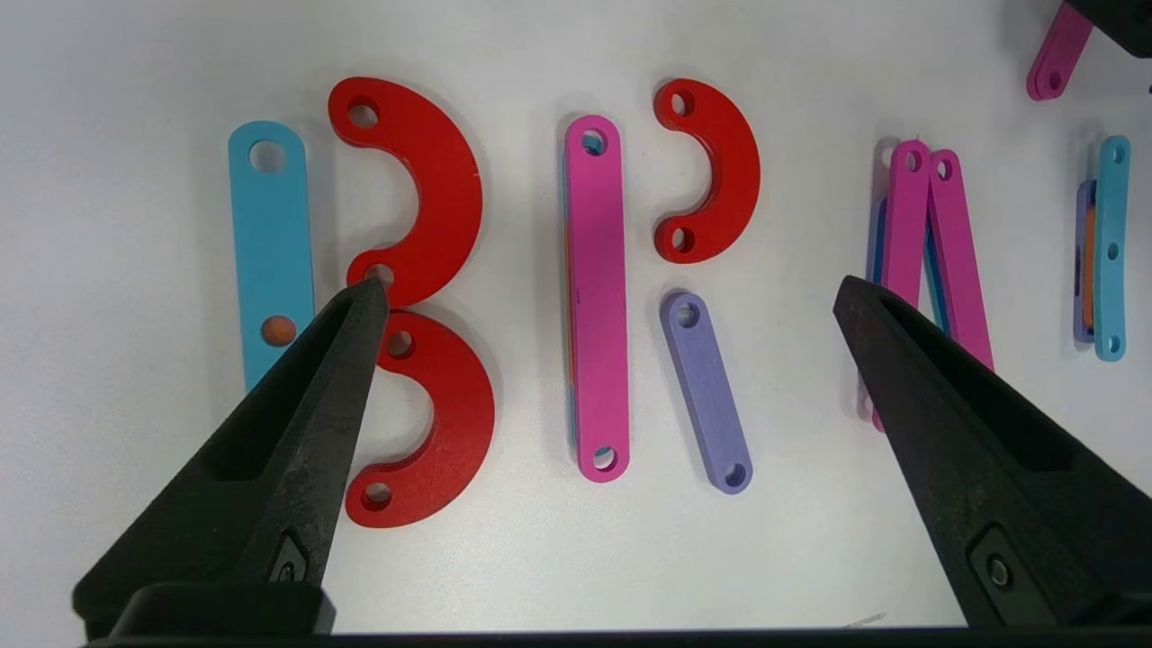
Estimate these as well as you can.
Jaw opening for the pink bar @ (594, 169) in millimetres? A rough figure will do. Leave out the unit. 20
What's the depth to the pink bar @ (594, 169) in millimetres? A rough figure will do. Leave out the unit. 204
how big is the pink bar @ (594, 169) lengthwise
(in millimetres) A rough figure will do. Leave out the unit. 131
